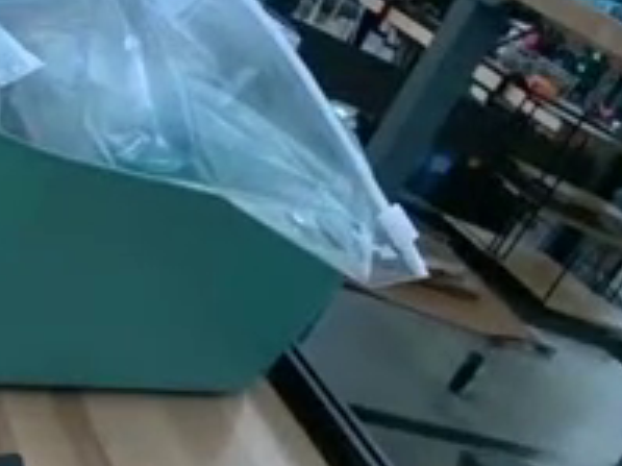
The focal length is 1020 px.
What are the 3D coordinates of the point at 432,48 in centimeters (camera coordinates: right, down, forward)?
(17.6, -27.9, 164.5)

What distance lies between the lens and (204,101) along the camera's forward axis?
39.2 centimetres

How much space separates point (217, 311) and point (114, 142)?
0.369 ft

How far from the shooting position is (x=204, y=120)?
1.285 ft

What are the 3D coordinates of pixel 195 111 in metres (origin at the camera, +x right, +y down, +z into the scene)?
(-0.045, -0.046, 0.392)

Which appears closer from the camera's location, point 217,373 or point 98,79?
point 98,79

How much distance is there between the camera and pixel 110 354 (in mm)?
445

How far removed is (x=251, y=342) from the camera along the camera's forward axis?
49.7 centimetres

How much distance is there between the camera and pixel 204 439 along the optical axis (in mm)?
486

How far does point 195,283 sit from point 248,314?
0.05 m

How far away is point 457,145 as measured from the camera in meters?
2.42

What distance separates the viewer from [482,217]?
2.49 metres

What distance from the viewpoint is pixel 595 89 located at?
107.27 inches

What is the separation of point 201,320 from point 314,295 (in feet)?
0.20

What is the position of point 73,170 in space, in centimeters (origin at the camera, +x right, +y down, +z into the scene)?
(-8.6, -2.3, 36.1)

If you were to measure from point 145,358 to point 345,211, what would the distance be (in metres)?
0.14

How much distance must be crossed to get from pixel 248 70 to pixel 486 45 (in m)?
1.29

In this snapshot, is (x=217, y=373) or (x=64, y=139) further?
(x=217, y=373)

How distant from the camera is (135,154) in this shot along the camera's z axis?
0.39 meters

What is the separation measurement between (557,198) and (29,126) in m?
2.27
